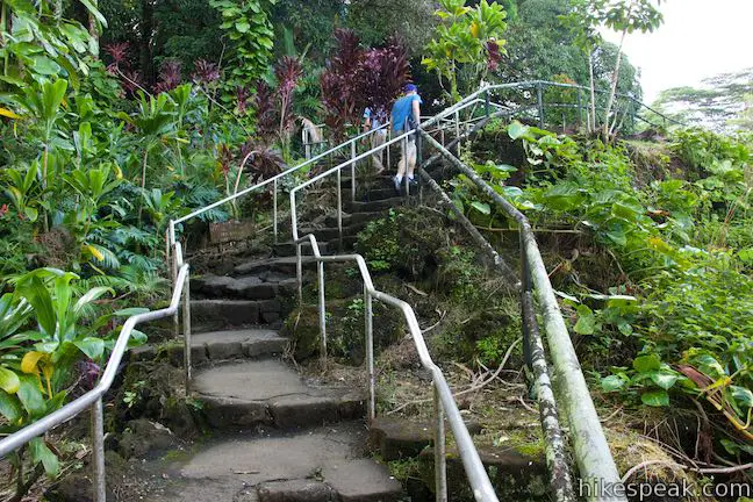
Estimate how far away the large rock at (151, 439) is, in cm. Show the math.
Opposite edges: (118, 438), (176, 438)
True size ≈ 30.2 cm
Size in pixels = 176 - 118 = 58 px
Focal length ≈ 600 px
Distance = focal length * true size / size in pixels = 600 * 30.2 / 58 = 312.4 cm
